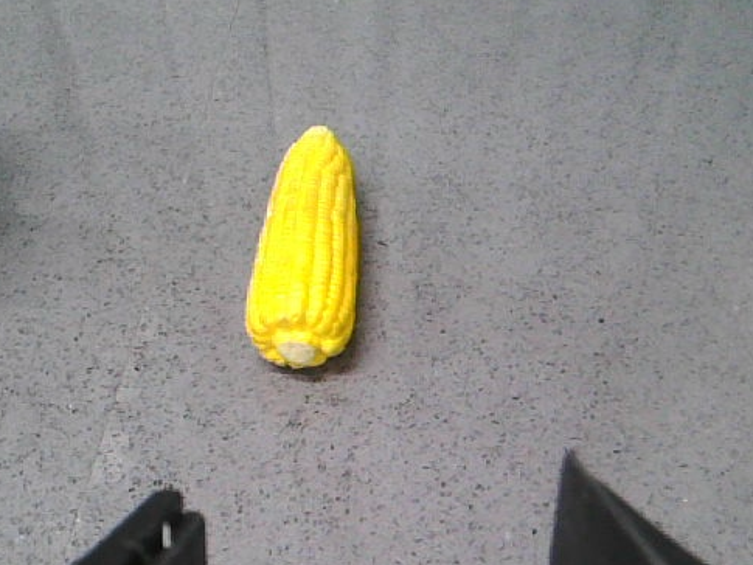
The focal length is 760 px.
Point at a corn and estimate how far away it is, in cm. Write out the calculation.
Location: (305, 277)
Endpoints: (257, 243), (358, 250)
Span in pixels = √((358 - 257)² + (250 - 243)²) = 101 px
Actual span ≈ 5.0 cm
Depth = focal length × actual span / span in pixels = 760 × 5.0 / 101 = 37.6 cm
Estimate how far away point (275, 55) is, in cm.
59.1
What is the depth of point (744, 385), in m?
0.372
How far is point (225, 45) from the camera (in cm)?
59.9
